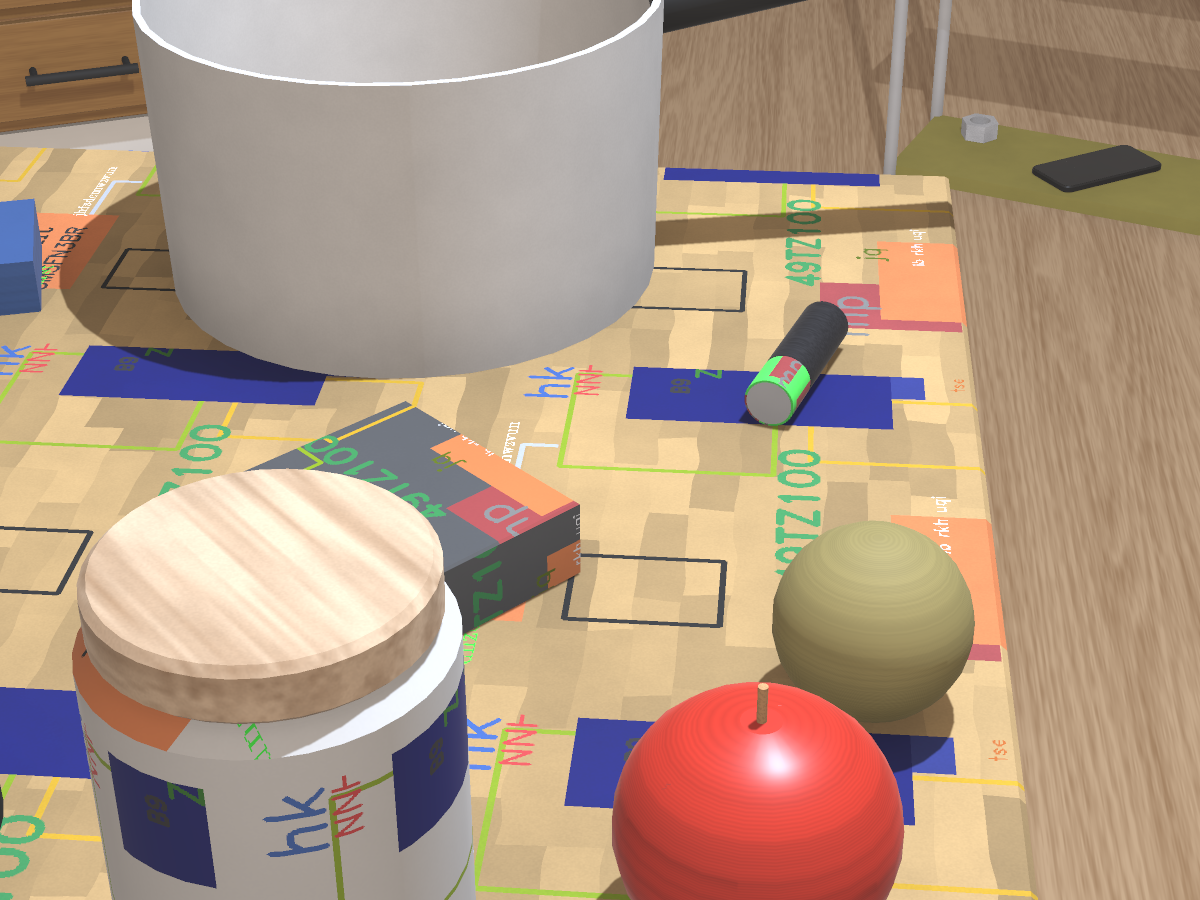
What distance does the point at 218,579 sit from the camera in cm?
44.2

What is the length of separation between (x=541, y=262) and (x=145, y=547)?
32.8 centimetres

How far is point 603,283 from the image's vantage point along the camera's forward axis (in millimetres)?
788

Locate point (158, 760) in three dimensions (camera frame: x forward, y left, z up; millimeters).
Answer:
(428, 90, -64)

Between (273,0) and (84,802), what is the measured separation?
0.413 m

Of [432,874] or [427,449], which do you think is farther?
[427,449]

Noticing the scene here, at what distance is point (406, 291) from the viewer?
2.452ft

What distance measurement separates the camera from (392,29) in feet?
2.941

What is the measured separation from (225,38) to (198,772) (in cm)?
49.7

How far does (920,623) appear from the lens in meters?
0.562

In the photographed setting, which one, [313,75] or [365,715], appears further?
[313,75]

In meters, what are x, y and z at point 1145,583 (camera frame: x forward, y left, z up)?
(1.742, -0.455, -0.111)

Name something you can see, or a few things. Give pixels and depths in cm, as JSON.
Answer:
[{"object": "jar", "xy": [275, 695], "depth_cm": 41.9}]

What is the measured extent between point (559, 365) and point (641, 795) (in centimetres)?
30.5

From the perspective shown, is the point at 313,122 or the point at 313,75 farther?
the point at 313,75

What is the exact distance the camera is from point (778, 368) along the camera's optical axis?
0.734 metres

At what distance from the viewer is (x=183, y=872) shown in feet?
1.452

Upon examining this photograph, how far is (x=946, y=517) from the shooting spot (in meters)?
0.686
